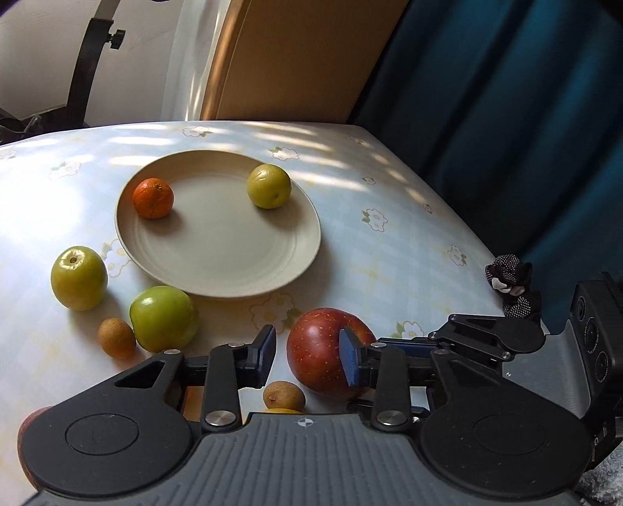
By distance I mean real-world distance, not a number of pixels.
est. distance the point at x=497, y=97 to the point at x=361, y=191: 36.0cm.
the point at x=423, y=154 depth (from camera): 58.2cm.
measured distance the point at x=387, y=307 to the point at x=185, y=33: 85.1cm.
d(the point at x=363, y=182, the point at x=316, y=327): 32.0cm.
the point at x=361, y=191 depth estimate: 41.3cm.
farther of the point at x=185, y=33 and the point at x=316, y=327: The point at x=185, y=33.
